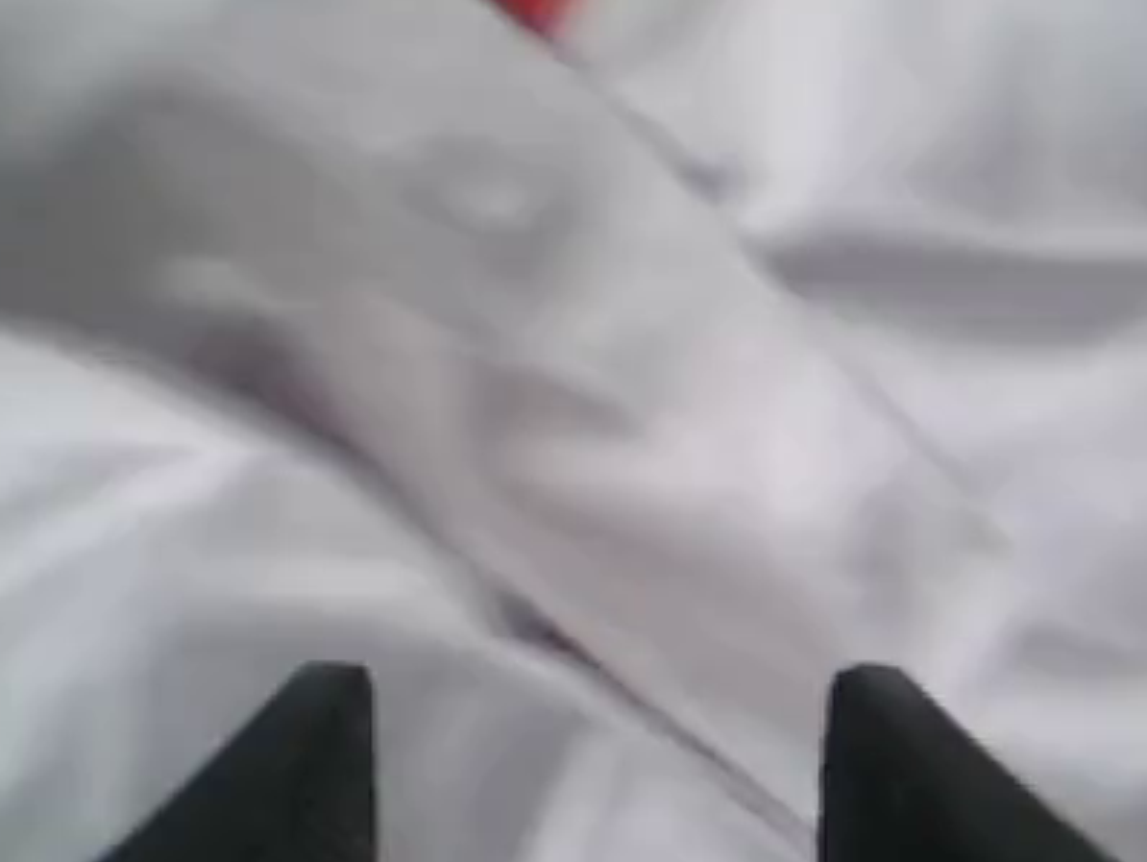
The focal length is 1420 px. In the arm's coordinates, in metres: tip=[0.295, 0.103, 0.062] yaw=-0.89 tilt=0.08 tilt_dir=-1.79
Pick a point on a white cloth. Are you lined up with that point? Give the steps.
White cloth: at (626, 402)
Spot straight below the gripper: (559, 388)
Error right in the image ≈ 0.009 m
Error up in the image ≈ -0.002 m
Image right, in the arm's axes = (cos(yaw), sin(yaw)) = (cos(-0.89), sin(-0.89)) = (0.629, -0.777)
Image up, in the arm's axes = (-sin(yaw), cos(yaw)) = (0.777, 0.629)
Move = error right × image right + error up × image up = 0.009 × (0.629, -0.777) + (-0.002) × (0.777, 0.629) = (0.004, -0.008) m
Target = tip + move = (0.295, 0.103) + (0.004, -0.008) = (0.299, 0.095) m
Distance to move = √(0.004² + (-0.008)²) = 0.009 m
Lined up (within 0.02 m)? 0.009 < 0.02, so yes
